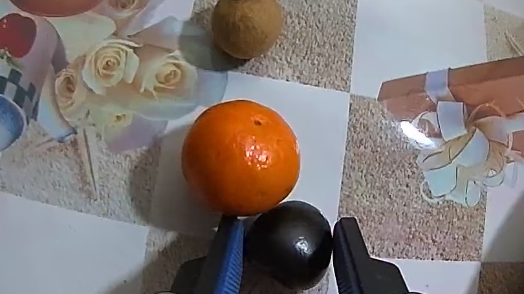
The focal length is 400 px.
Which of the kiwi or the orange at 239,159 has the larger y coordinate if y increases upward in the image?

The kiwi

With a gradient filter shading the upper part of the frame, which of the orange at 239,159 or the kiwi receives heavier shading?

The kiwi

